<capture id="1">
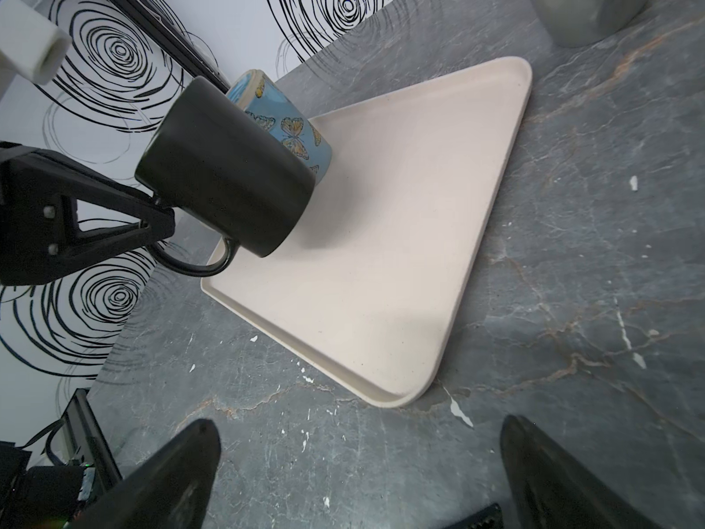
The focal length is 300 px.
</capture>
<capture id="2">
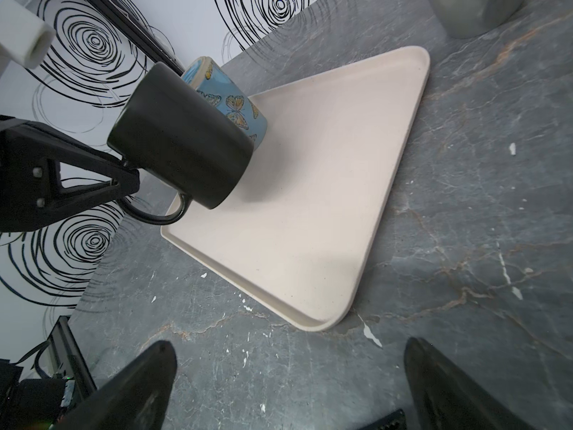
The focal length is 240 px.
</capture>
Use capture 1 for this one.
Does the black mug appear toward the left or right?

left

